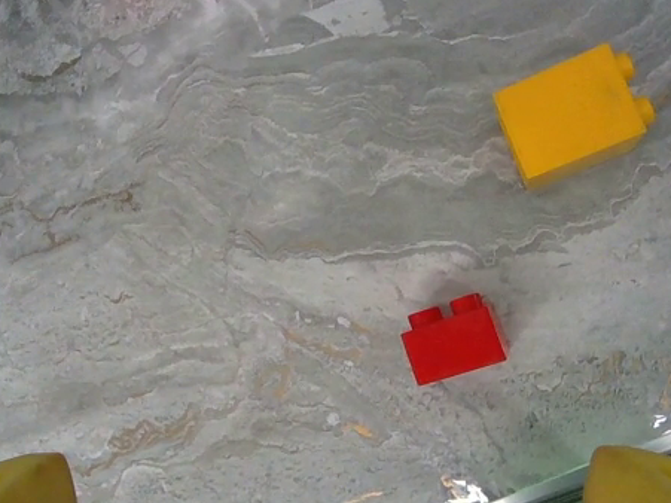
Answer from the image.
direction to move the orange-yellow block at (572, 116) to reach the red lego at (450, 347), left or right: left
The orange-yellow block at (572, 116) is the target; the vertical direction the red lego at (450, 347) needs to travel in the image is up.
